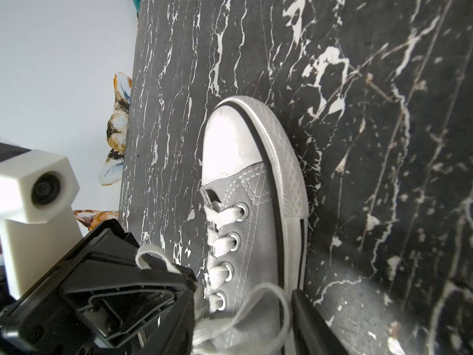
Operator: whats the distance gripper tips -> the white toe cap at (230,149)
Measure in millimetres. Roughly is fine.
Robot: 78 millimeters
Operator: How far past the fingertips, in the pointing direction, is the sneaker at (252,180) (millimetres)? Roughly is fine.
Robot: 42 millimeters
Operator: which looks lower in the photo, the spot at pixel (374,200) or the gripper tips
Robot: the gripper tips
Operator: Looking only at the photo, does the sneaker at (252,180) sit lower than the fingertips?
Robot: no
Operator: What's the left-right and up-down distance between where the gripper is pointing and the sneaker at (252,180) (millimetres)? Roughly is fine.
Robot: 0 millimeters left, 38 millimeters up
